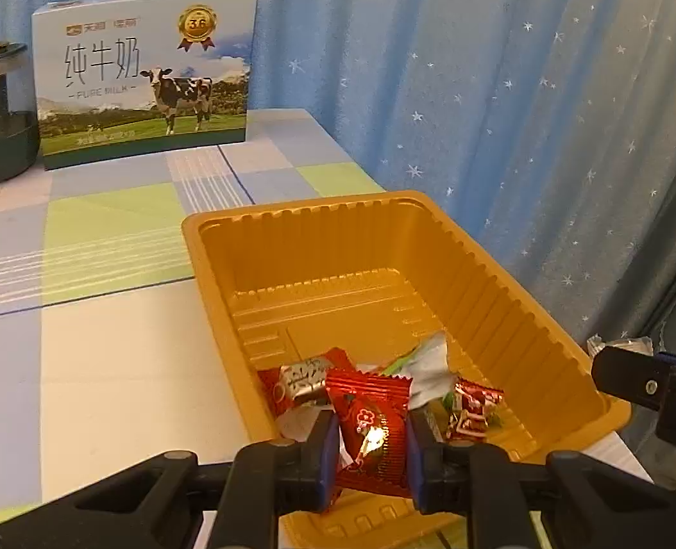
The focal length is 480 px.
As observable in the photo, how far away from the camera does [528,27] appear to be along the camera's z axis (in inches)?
30.42

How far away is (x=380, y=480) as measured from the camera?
13.4cm

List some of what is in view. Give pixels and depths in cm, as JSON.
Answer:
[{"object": "red candy", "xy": [371, 435], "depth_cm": 14.3}, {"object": "table", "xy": [99, 348], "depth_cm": 31.9}, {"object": "orange tray", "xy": [471, 278], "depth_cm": 36.2}]

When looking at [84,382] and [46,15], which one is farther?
[46,15]

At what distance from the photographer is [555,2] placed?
0.738 meters

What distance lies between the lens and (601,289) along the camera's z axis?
1.040m

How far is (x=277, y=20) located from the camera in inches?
27.37

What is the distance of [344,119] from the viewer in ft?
2.711

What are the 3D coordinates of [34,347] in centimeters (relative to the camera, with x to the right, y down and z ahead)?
(-23.1, 5.1, 30.7)

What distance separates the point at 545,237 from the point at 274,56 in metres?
0.737

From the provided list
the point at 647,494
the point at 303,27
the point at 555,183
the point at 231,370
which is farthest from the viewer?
the point at 555,183

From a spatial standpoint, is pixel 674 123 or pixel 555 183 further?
pixel 555 183

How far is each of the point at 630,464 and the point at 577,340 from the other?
0.943 meters

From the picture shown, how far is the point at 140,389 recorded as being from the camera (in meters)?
0.298

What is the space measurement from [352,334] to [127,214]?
0.268 meters

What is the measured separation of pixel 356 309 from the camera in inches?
15.35

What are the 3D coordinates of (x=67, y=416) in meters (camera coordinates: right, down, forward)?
(-0.180, 0.089, 0.270)

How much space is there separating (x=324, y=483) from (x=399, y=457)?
0.050 m
